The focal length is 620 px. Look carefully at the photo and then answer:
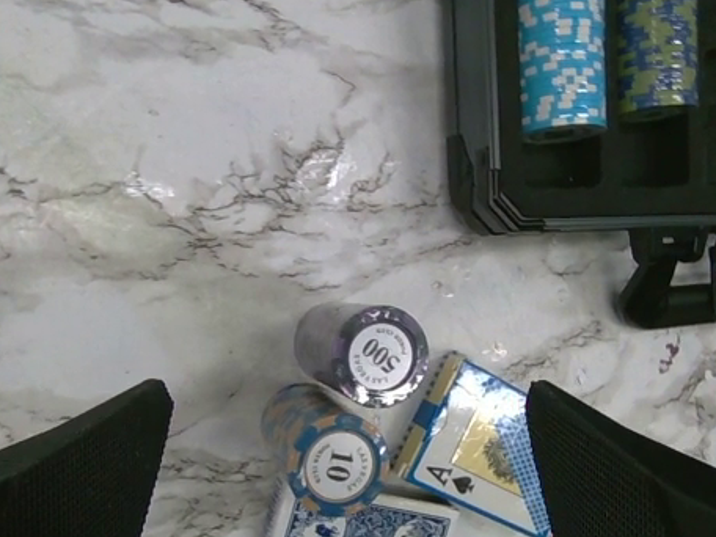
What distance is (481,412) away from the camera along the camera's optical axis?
0.30m

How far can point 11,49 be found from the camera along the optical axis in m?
0.26

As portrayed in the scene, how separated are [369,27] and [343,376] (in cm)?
17.4

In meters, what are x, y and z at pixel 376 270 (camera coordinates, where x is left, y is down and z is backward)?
(-0.009, 0.002, -0.305)

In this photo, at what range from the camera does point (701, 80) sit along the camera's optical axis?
28.6 cm

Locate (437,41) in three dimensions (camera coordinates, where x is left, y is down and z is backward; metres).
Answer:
(-0.040, -0.113, -0.317)

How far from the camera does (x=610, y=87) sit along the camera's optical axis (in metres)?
0.28

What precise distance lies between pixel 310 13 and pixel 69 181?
0.437ft

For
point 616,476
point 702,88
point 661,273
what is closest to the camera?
point 616,476

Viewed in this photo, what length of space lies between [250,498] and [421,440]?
0.282ft

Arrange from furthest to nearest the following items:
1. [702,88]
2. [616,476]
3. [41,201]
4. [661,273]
[661,273] > [702,88] > [41,201] > [616,476]

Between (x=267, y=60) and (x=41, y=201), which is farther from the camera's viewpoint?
(x=267, y=60)

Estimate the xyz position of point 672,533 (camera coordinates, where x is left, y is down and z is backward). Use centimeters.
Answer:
(-3.9, 3.3, -7.3)

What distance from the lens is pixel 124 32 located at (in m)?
0.27

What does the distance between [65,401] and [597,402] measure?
27.6 centimetres

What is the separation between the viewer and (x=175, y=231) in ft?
0.91

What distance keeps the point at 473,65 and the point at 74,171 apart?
179mm

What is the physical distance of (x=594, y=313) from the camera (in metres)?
0.34

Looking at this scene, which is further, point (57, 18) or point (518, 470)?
point (518, 470)

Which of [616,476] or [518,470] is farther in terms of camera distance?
[518,470]

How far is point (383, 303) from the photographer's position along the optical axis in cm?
30.6

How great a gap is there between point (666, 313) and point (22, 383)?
321 mm

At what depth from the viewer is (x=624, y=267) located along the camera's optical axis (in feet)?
1.15
